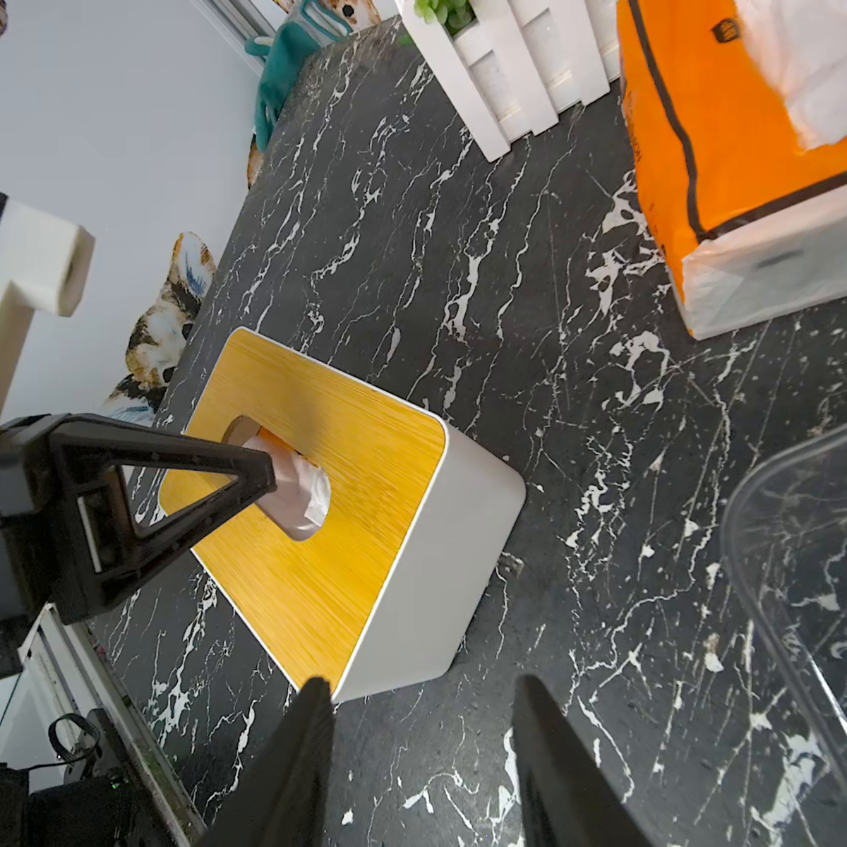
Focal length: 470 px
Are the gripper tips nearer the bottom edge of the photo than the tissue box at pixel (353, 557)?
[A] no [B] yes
B
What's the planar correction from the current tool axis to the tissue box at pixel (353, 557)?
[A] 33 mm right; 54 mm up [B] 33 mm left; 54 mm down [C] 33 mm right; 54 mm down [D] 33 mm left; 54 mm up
B
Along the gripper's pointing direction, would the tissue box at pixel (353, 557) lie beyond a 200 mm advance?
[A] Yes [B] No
B
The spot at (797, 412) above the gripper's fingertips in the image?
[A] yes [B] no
A
